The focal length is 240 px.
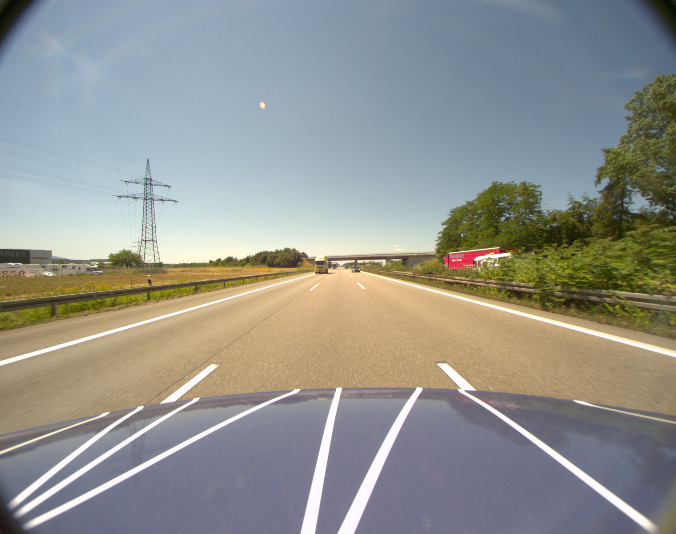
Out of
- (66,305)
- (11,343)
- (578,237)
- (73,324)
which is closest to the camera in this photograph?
(11,343)

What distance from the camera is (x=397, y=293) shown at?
43.2 ft

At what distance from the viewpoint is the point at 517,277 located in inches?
373

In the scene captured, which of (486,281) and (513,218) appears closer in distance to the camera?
(486,281)

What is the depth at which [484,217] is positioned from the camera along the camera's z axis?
55.3 metres

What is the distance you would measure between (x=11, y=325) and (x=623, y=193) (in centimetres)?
6070

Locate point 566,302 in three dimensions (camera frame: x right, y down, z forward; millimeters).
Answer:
(6549, 935, 6833)

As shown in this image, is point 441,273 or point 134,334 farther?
point 441,273

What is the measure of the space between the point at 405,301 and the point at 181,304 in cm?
1068

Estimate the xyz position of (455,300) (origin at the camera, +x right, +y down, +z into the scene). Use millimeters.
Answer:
(5097, 1345, 10395)

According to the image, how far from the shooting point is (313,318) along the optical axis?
7.59 metres

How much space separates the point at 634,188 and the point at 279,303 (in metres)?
50.0

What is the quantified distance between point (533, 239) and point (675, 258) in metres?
50.2

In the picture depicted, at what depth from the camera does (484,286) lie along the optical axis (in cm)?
1077

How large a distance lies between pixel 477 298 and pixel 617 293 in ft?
16.2

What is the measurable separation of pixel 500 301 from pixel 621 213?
150 ft

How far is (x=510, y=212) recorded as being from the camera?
5038 cm

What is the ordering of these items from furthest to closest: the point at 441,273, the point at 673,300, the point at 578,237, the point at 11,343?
1. the point at 578,237
2. the point at 441,273
3. the point at 11,343
4. the point at 673,300

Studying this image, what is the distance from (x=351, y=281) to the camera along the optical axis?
24.0m

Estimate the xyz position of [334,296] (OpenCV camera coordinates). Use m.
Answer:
(-0.27, 1.44, 13.02)

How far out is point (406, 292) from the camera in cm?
1386

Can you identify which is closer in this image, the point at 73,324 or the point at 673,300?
the point at 673,300

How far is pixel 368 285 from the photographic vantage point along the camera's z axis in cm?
1936
